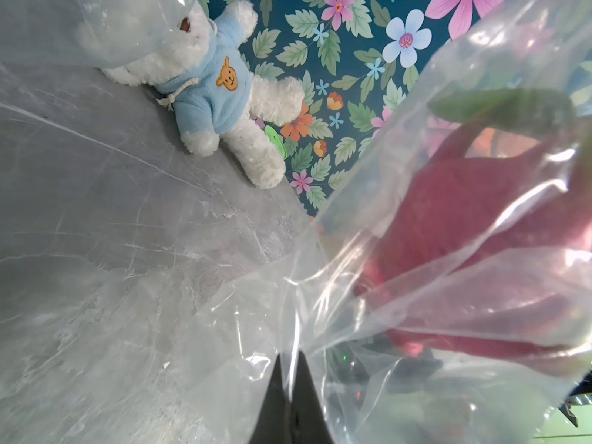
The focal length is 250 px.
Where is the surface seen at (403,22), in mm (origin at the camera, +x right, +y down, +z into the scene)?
(212, -368, 490)

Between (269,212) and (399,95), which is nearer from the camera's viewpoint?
(269,212)

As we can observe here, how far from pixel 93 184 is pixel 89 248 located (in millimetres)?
57

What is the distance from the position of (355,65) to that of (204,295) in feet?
1.72

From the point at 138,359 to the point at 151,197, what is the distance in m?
0.15

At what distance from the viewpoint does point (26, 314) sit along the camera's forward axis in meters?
0.15

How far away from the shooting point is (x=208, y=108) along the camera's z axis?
330 mm

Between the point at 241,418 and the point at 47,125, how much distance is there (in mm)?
304

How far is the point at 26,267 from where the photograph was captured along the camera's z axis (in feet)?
0.53

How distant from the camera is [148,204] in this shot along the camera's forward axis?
10.09 inches

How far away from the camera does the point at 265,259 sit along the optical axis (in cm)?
39.3

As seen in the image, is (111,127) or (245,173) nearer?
(111,127)

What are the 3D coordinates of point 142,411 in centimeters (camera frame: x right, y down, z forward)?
(-11.5, 13.3, 18.4)

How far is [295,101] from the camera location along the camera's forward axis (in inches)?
17.22

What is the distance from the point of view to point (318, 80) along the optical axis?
0.56 metres

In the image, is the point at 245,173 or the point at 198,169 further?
the point at 245,173

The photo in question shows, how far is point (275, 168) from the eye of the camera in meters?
0.42

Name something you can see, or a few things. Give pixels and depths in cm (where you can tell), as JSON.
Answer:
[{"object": "white teddy bear", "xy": [213, 88], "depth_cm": 32.3}, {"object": "zip-top bag", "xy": [413, 307]}]
